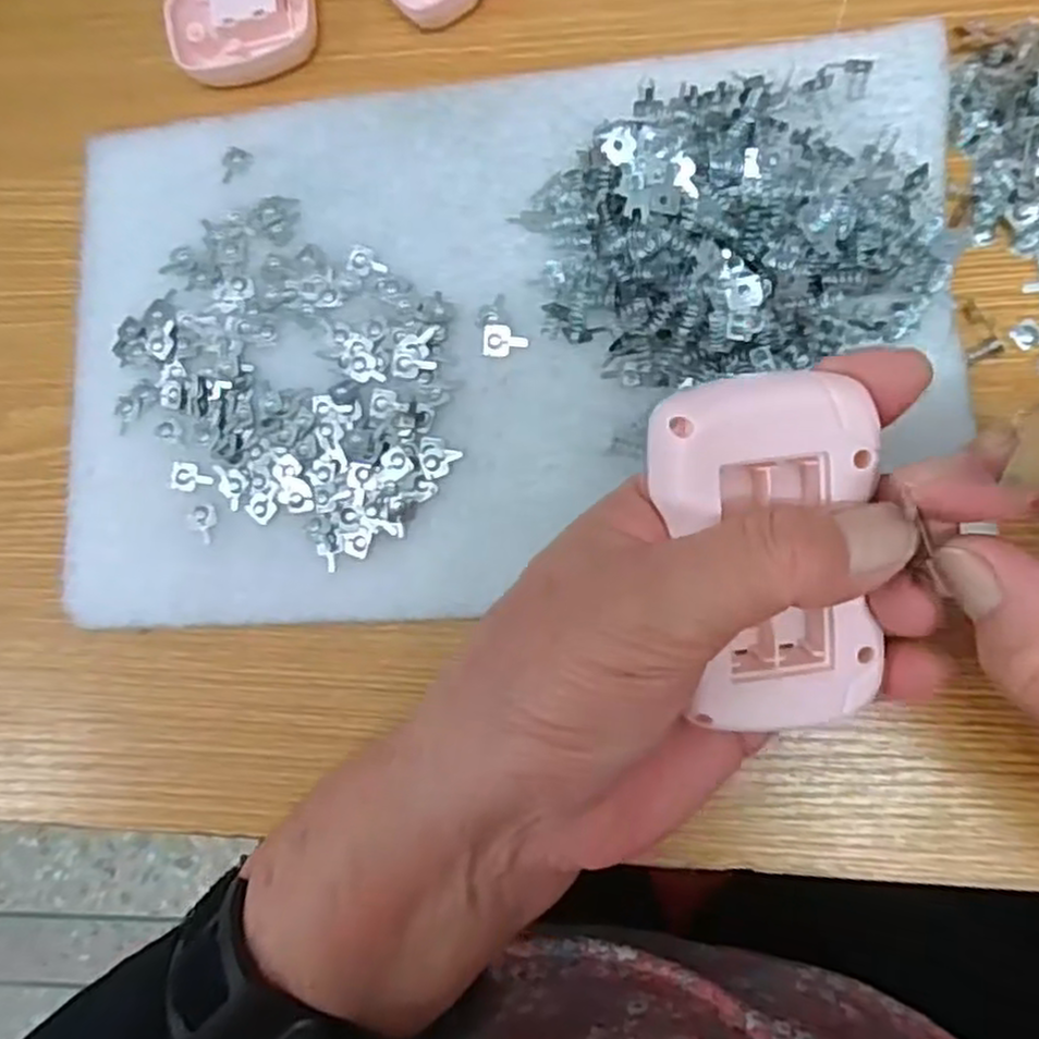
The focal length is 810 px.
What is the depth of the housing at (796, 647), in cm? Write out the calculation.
Endpoints: (762, 372), (766, 732)
Real span ≈ 8.6 cm
Span in the image = √((766 - 762)² + (732 - 372)²) = 360 px
Depth = focal length · real span / span in the image = 810 · 8.6 / 360 = 19.4 cm
